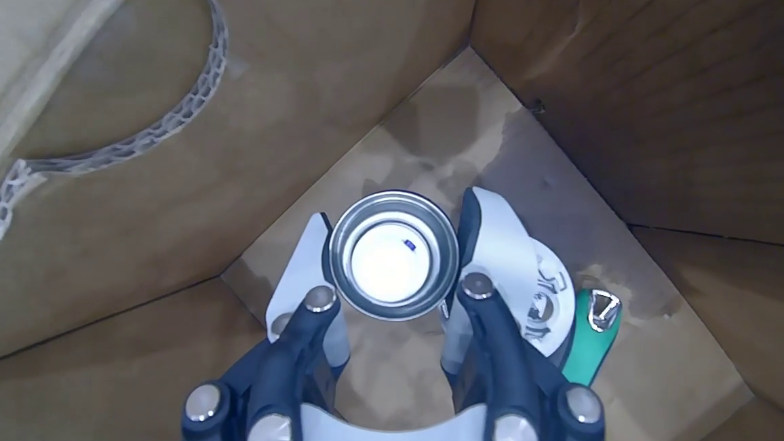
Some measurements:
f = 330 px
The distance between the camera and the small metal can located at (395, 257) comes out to 10 cm.
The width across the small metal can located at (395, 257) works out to 4 cm.
